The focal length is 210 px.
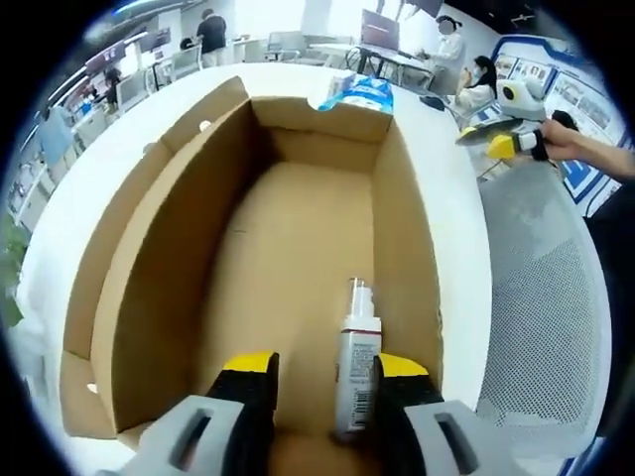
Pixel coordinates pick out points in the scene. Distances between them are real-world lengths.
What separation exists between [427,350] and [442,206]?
8.72 inches

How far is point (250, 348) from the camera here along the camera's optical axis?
0.473 ft

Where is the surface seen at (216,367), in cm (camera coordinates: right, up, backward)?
(-8.7, -8.6, -13.3)

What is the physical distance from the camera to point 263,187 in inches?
8.46

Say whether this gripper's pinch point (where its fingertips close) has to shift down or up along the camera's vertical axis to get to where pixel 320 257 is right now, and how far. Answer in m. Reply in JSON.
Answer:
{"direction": "up", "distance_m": 0.051}

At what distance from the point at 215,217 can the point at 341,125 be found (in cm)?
15.4

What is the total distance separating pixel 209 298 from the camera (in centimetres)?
15.6

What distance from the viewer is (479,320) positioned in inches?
7.06

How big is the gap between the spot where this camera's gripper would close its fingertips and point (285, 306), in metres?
0.051

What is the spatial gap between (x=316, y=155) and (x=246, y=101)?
104mm

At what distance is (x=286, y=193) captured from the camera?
0.705 feet

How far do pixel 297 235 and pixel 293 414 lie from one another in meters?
0.155

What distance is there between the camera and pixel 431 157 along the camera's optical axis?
30.4 centimetres

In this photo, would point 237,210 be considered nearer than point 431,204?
Yes

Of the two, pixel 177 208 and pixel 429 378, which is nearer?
pixel 429 378

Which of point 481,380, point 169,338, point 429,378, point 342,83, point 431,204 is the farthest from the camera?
point 342,83

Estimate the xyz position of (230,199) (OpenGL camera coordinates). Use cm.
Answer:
(-9.6, 5.8, -18.7)

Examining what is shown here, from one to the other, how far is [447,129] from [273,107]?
47.8cm

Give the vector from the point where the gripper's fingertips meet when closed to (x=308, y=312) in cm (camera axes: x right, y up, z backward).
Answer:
(-1.2, 0.7, -3.9)

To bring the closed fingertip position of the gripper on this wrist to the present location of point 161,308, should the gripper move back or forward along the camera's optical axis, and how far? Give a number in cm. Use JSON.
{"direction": "back", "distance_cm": 2.0}

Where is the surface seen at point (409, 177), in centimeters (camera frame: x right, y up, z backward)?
(6.1, 6.0, -13.7)

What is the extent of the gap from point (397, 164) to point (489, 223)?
23.7cm

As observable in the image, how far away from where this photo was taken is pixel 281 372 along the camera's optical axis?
0.140 metres

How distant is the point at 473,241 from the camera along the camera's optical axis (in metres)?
0.228

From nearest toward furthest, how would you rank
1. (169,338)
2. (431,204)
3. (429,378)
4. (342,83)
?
(429,378)
(169,338)
(431,204)
(342,83)

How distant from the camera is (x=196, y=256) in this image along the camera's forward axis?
145 mm

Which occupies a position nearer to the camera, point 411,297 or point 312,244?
point 411,297
